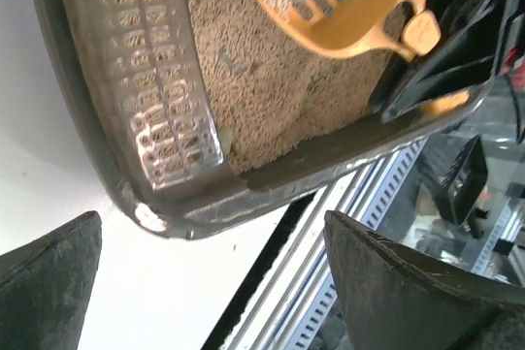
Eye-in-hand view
<question>How distant is the litter box near (x=185, y=194) from the gripper fingertips, in millimetres? Roughly is fine. Format: JSON</question>
<answer>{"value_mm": 71}</answer>
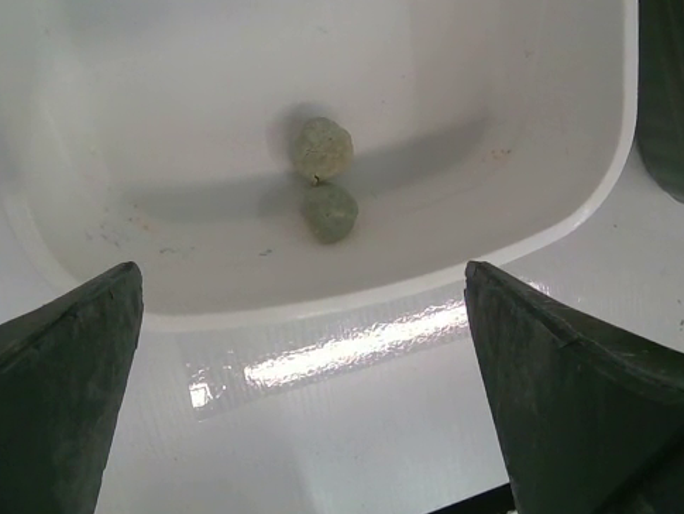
<question>How distant is the white tray near (x=147, y=21) from the gripper fingertips, in millimetres? Roughly is fine. Format: JSON</question>
<answer>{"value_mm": 178}</answer>
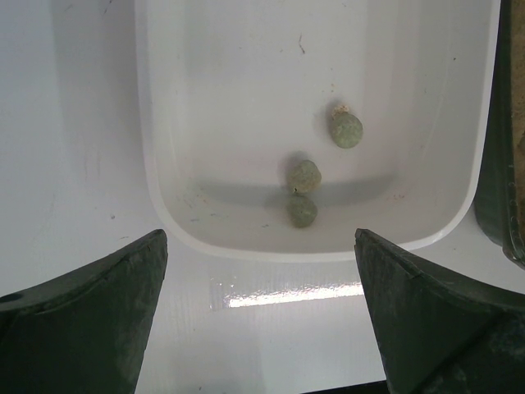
<question>How distant is the white tray near (x=243, y=78) from the gripper fingertips, in millimetres? Roughly is fine. Format: JSON</question>
<answer>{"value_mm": 202}</answer>
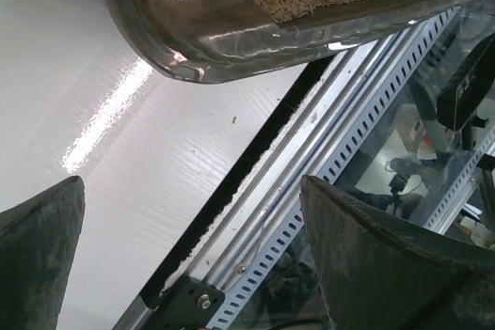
<question>How distant is the litter box near (x=199, y=27) from the gripper fingertips, in millimetres? Roughly is fine. Format: JSON</question>
<answer>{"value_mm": 74}</answer>
